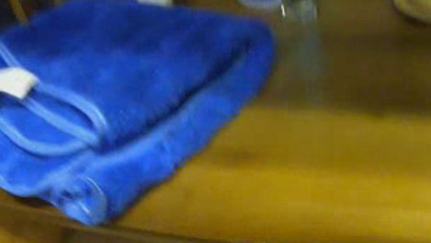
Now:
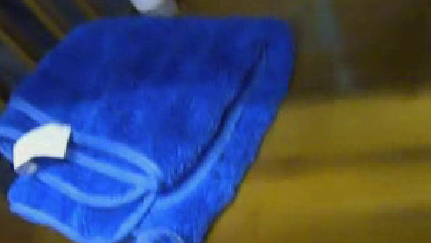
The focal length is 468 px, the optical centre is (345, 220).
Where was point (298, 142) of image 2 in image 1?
[254, 139]
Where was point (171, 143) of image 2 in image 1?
[126, 102]
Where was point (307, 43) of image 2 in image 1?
[288, 63]
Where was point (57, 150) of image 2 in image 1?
[16, 91]
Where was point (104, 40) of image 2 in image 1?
[98, 12]
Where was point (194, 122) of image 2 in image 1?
[156, 89]
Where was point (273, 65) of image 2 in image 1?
[249, 66]
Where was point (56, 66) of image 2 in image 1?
[45, 25]
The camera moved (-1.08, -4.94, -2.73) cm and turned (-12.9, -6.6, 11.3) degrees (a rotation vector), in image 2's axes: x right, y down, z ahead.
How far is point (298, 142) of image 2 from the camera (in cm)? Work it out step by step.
Same point in image 1: (254, 139)
Lens distortion: too large to triangulate
Depth ~ 28.5 cm
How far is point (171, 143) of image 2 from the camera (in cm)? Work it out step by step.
Same point in image 1: (126, 102)
Lens distortion: too large to triangulate
Depth ~ 24.0 cm
